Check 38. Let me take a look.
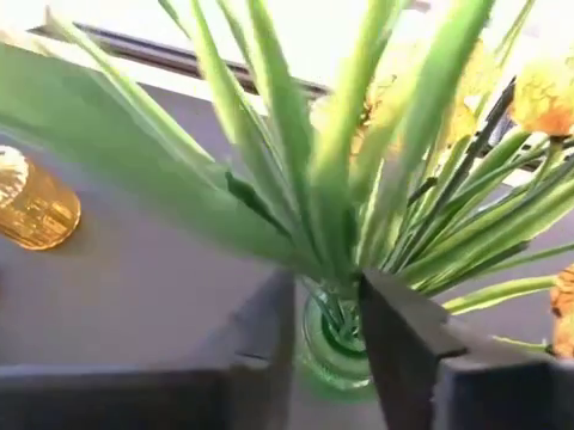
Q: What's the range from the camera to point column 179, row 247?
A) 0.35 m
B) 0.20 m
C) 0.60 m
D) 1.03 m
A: A
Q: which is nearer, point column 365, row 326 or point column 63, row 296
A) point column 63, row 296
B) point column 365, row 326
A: B
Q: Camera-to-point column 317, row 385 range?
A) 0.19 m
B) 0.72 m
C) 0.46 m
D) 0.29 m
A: D
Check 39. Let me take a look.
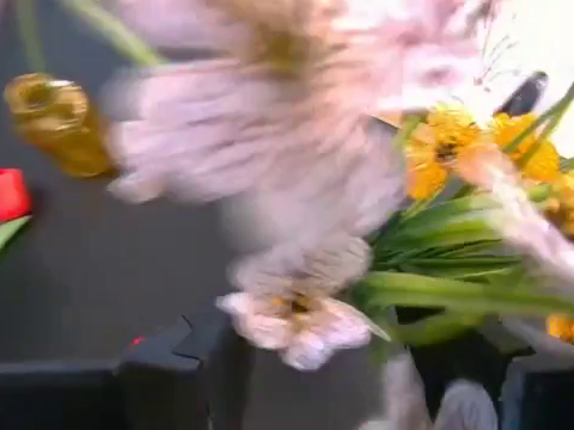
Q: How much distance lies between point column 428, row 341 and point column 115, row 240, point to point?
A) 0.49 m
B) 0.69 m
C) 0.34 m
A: C
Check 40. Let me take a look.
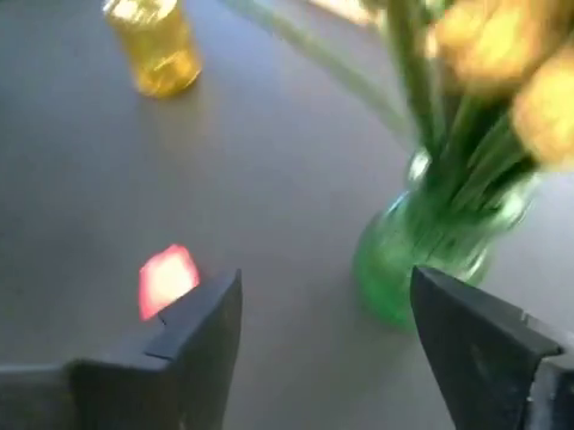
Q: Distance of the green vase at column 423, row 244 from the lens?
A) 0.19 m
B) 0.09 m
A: A
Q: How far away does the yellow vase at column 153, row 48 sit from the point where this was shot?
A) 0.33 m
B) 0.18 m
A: A
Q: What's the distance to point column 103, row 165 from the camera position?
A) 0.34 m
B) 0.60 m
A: A
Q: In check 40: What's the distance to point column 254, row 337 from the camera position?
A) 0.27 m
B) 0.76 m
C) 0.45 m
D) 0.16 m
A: A
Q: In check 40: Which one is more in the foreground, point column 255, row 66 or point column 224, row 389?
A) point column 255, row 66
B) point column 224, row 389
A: B
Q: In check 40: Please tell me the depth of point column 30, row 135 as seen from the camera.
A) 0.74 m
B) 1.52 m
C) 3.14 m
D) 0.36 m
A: D
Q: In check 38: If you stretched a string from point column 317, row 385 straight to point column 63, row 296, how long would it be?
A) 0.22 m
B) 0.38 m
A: A
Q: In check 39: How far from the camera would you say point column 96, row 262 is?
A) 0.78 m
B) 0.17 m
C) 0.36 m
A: C
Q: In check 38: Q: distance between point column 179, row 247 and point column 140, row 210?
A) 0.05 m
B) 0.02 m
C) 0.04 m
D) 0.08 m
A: A
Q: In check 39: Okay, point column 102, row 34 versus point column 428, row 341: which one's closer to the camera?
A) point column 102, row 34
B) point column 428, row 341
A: B
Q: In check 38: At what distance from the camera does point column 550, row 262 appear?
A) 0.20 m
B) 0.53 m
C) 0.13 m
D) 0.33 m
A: D
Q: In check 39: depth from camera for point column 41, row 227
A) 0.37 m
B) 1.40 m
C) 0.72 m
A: A
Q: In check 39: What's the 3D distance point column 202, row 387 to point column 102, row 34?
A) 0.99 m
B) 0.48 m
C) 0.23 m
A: B
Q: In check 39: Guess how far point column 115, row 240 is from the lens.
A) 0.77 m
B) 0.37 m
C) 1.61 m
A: B
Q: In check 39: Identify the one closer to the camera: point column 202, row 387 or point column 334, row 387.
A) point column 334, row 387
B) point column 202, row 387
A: B
